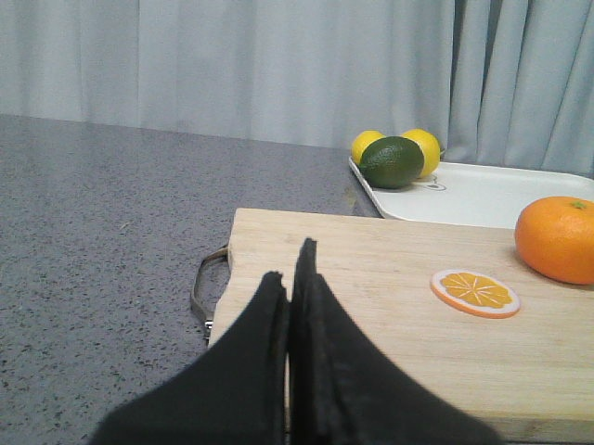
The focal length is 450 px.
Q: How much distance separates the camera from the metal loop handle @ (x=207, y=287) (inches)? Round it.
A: 12 in.
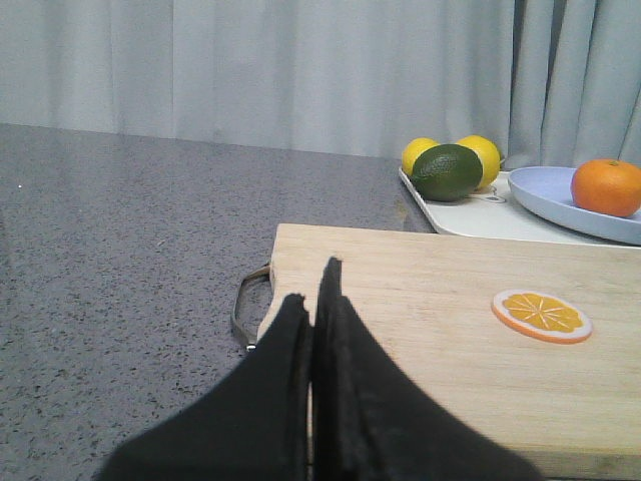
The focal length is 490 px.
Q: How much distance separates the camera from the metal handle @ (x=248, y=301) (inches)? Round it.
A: 13 in.
